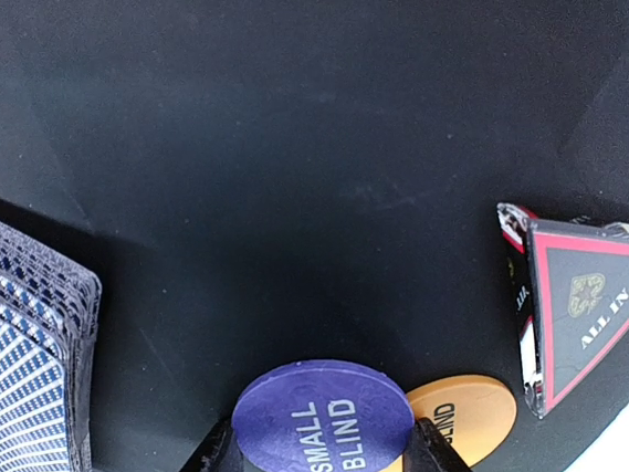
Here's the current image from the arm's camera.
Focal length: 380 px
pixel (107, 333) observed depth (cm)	7.6
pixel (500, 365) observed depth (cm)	8.8
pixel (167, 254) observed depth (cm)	7.0
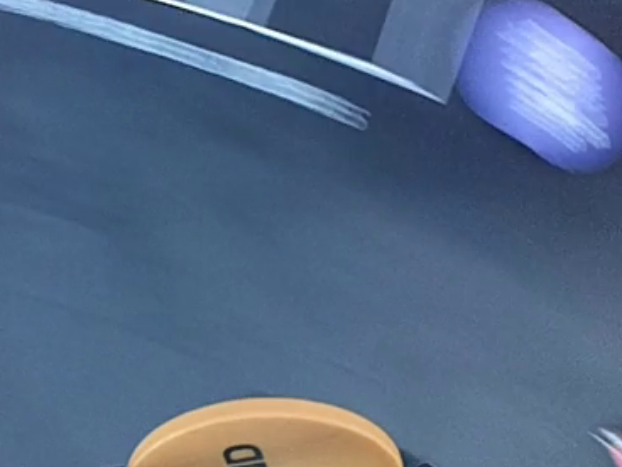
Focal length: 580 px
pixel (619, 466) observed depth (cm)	20.3
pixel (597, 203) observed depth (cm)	18.9
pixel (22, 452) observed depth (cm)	22.9
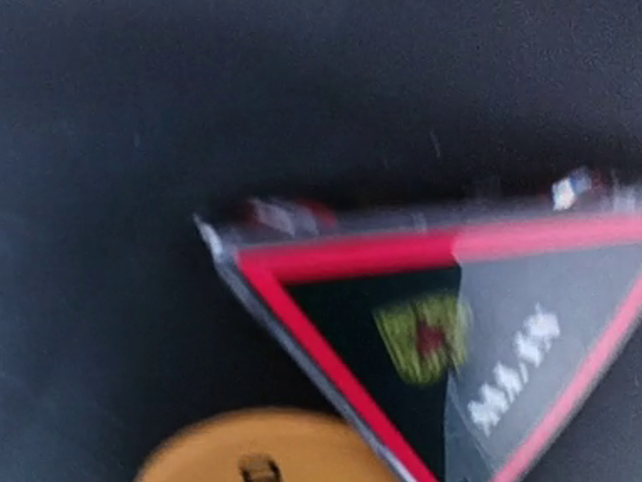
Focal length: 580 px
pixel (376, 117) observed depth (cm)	6.8
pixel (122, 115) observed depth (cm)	6.3
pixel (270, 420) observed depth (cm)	7.9
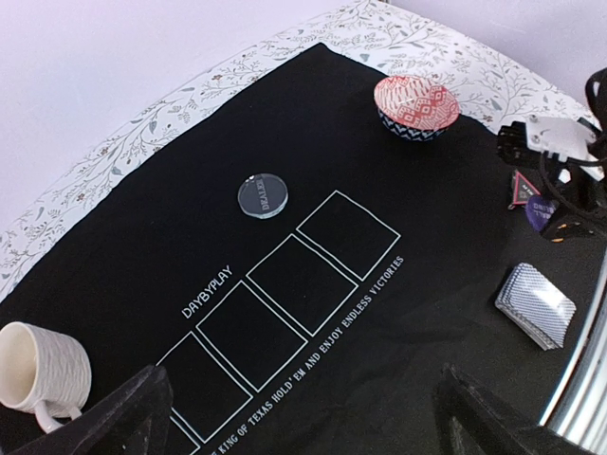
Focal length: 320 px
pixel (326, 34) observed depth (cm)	58.8
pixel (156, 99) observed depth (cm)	51.0
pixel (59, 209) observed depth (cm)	41.0
